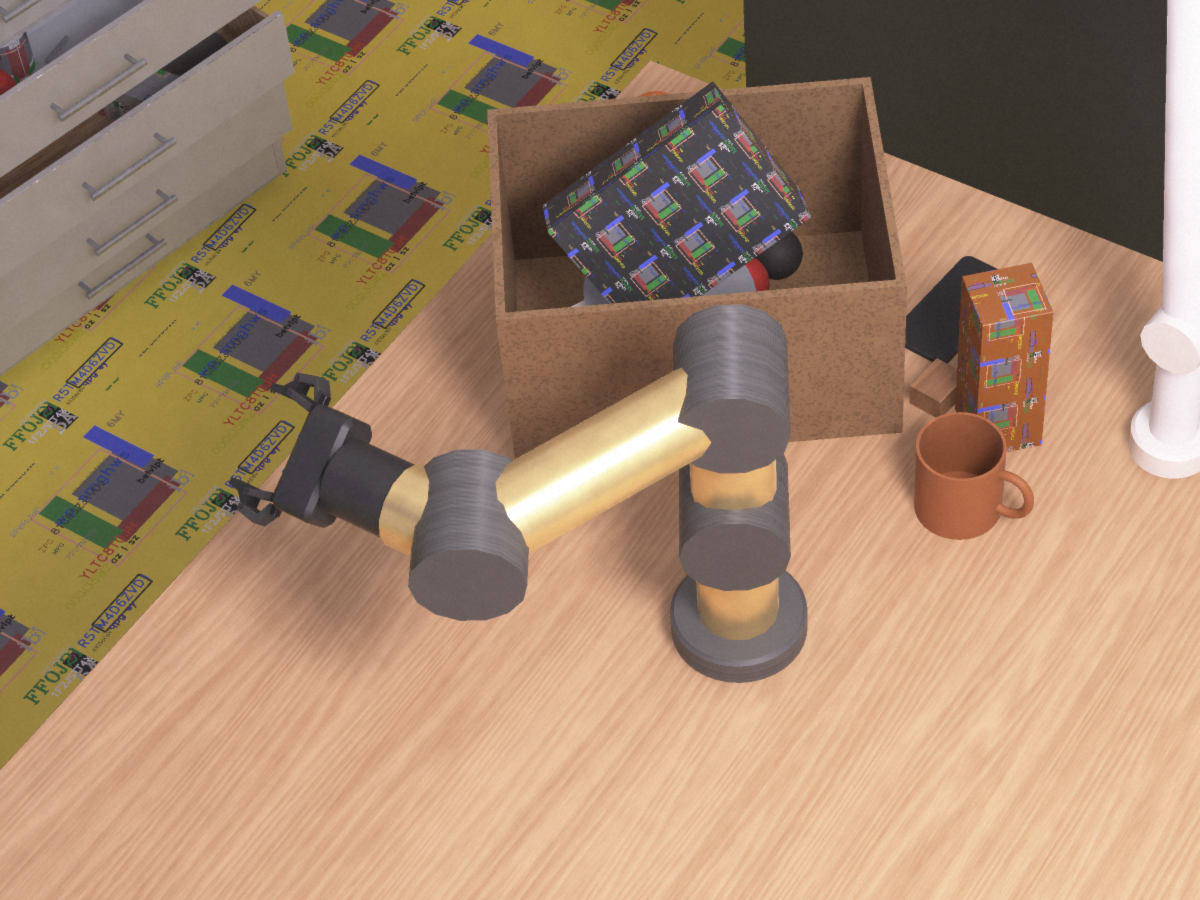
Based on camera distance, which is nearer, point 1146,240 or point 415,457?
point 415,457

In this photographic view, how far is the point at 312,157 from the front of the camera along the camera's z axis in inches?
176.76

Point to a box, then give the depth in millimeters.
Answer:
(1005,352), 2691 millimeters

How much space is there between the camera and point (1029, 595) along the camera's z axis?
269.3 centimetres

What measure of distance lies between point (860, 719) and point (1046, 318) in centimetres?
42.9

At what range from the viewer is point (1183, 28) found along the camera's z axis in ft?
7.781

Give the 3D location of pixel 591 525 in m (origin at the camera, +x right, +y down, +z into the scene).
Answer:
(-0.009, 0.076, 2.785)

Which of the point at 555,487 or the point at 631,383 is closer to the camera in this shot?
the point at 555,487

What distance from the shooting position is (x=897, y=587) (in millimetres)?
2710

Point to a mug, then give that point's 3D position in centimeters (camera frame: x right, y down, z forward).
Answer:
(963, 477), at (36.8, 2.8, 278.9)

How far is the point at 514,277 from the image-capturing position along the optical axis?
2.977 m

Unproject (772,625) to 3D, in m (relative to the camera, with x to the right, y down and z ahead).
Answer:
(0.166, 0.169, 2.647)

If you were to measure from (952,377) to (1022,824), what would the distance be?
0.526 m

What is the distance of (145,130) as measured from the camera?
4004 mm

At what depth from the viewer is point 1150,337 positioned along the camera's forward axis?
104.34 inches

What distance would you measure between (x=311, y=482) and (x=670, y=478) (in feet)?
1.695

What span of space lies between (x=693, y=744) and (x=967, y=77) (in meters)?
1.044

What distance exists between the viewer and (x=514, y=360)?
8.926 ft

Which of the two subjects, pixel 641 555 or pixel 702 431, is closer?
pixel 702 431
